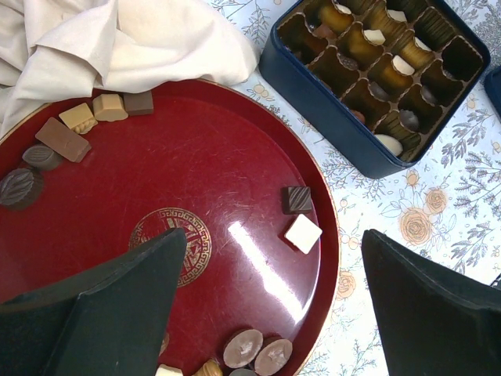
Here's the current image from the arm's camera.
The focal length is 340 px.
How far forward along the gripper's pointing direction does the chocolate at (22, 183) sit relative to the gripper's fingertips? 89 millimeters
How far away along the pointing direction is the red plate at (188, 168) from the gripper fingertips? 133 millimeters
Looking at the image, how far left or right of the fingertips is the red plate? Left 81 millimeters
Camera view: the cream square at (303, 233) left or right of the gripper? Right
